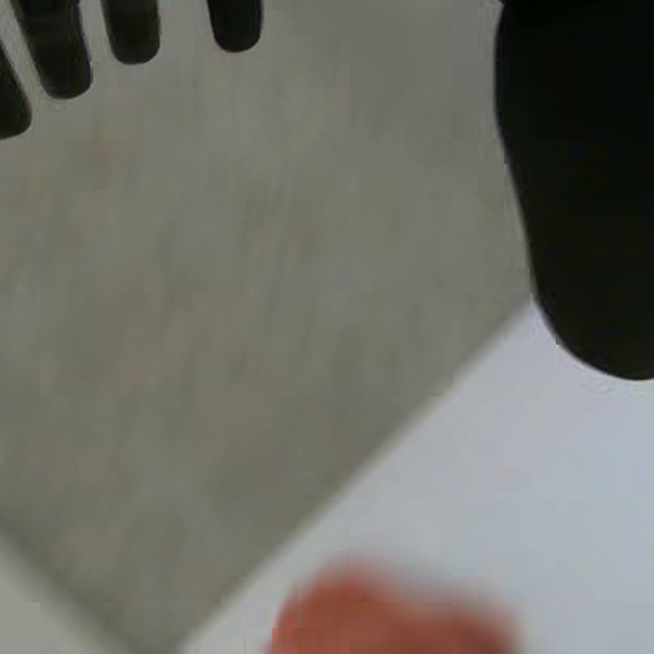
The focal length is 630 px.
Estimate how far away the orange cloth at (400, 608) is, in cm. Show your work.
Actual size ≈ 12.8 cm
Edge pixels: (282, 608), (501, 608)
Size in pixels = 501 − 282 = 219 px
Depth = focal length × actual size ÷ size in pixels = 630 × 12.8 ÷ 219 = 36.8 cm
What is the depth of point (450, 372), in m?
0.628
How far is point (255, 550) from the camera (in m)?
0.620
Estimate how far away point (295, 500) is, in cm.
62.5
